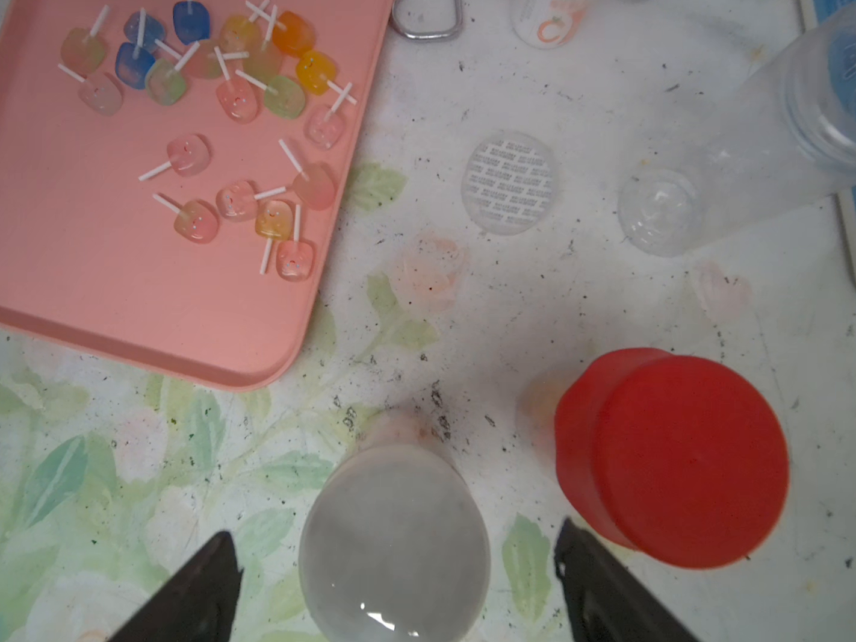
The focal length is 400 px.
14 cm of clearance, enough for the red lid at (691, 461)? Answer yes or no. yes
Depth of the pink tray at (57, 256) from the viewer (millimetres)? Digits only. 241
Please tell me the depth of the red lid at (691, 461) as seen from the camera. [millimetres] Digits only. 131
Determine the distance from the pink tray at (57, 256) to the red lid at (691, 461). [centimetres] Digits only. 32.9
